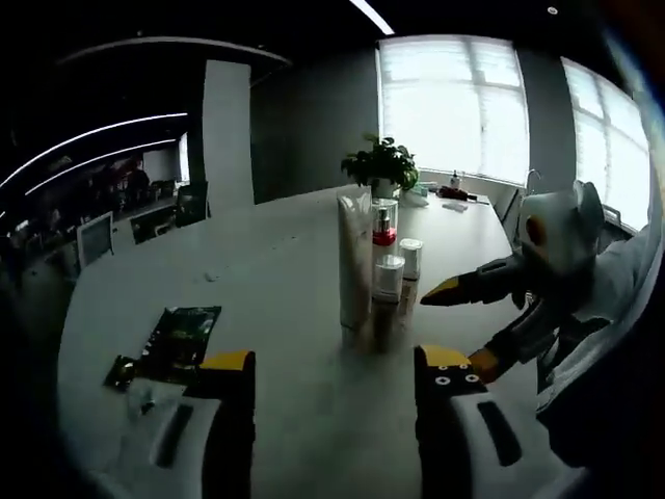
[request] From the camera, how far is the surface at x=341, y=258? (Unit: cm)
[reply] around 20.8 centimetres
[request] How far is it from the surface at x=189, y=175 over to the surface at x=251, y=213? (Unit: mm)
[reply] around 2457 millimetres
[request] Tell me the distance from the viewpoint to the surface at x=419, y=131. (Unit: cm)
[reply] around 212.5 centimetres
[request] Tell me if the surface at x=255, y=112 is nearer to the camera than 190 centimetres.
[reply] no
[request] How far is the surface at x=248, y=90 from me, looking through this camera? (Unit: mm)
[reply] around 2265 millimetres
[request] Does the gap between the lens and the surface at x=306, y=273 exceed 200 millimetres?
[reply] yes
